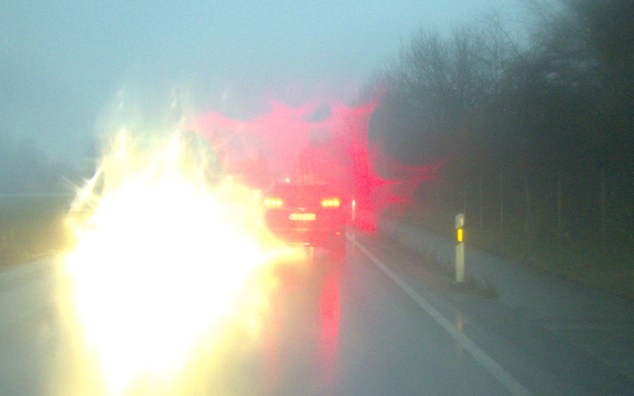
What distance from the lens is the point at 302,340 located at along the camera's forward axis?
960 inches

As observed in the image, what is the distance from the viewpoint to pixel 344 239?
965 inches

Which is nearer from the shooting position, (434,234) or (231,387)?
(231,387)

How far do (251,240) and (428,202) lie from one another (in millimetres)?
5325

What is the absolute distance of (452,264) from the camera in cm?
1996

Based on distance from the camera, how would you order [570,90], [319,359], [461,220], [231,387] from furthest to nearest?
[570,90] > [319,359] > [461,220] > [231,387]

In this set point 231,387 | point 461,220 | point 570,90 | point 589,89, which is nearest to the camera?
point 231,387

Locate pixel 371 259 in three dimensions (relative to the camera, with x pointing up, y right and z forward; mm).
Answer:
(-1149, 1031, 24497)

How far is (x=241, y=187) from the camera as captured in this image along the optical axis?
24419 mm

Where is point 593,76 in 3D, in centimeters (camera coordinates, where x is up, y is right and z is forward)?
(285, 653, 3073)

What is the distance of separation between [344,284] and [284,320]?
1.33 m

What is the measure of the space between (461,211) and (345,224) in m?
4.56

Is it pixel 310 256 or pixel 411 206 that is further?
pixel 310 256

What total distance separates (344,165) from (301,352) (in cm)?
358

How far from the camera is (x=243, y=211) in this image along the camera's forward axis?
80.1ft

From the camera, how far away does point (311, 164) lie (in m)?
24.5

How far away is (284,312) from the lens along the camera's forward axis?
24.6m

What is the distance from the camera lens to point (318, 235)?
24522 mm

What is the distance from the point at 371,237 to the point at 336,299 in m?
1.35

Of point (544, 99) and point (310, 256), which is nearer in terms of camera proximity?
point (310, 256)

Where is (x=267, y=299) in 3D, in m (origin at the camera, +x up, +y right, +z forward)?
(-1.91, -0.93, 24.48)

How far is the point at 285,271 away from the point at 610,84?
11213 millimetres

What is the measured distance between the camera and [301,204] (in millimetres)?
24454
